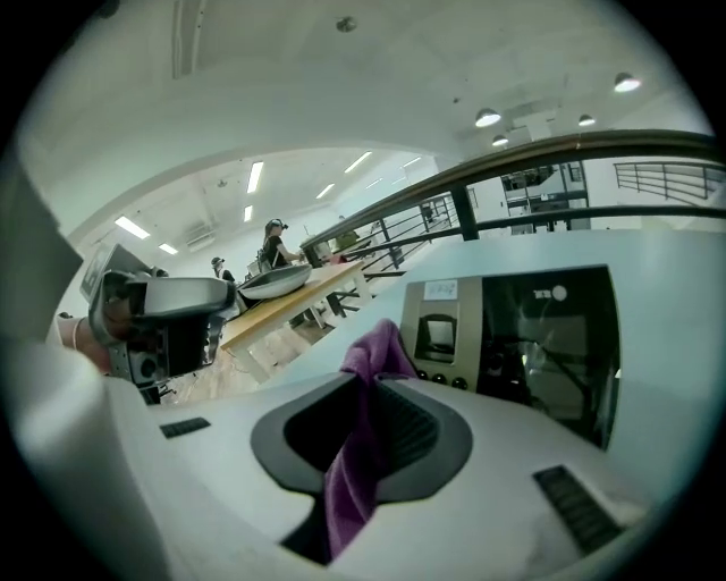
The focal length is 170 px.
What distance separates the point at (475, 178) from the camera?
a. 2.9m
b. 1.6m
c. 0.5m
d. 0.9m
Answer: c
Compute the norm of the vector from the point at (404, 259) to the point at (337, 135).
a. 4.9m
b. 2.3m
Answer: b
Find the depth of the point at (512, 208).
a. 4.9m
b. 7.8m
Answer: a
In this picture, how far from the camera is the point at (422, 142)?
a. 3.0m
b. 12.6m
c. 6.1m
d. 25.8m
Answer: a
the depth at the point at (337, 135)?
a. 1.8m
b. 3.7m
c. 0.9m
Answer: a
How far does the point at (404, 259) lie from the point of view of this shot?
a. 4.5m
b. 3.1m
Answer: b
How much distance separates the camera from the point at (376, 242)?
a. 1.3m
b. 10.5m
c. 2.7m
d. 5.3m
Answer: c
